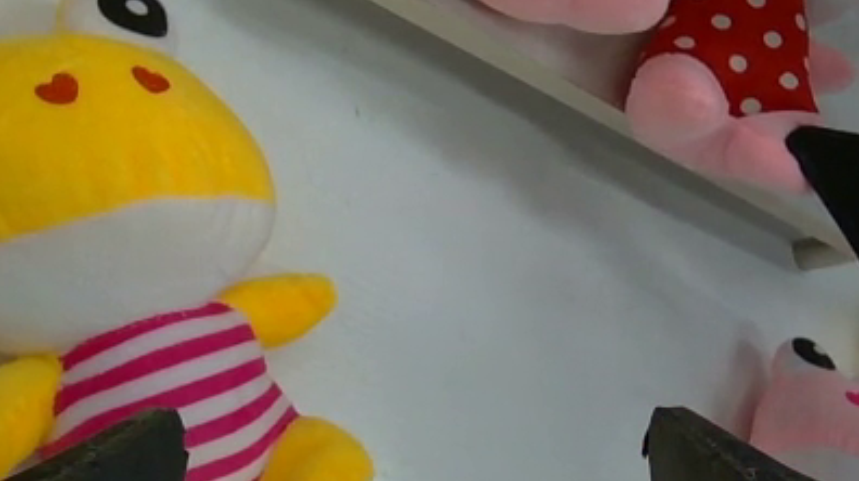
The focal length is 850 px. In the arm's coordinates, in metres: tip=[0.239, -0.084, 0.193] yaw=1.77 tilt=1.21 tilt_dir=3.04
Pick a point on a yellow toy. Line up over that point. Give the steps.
Yellow toy: pixel (63, 200)
Spot straight below the gripper: (97, 473)
Error right in the image ≈ -0.037 m
Error up in the image ≈ 0.066 m
Image right, in the arm's axes = (cos(yaw), sin(yaw)) = (cos(1.77), sin(1.77)) = (-0.198, 0.980)
Image up, in the arm's axes = (-sin(yaw), cos(yaw)) = (-0.980, -0.198)
Move = error right × image right + error up × image up = -0.037 × (-0.198, 0.980) + 0.066 × (-0.980, -0.198) = (-0.057, -0.049) m
Target = tip + move = (0.239, -0.084) + (-0.057, -0.049) = (0.182, -0.133) m
Length of the move = √((-0.057)² + (-0.049)²) = 0.075 m
Lined up before the move (within 0.02 m)? 0.075 ≥ 0.02, so no
